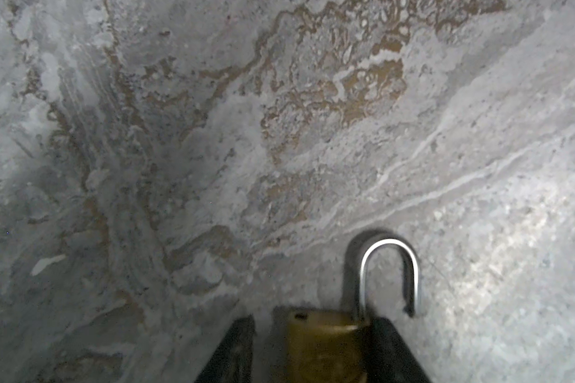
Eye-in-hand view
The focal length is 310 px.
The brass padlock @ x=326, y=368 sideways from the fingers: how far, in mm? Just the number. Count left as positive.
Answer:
-4
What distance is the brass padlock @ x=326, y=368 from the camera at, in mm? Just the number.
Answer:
90
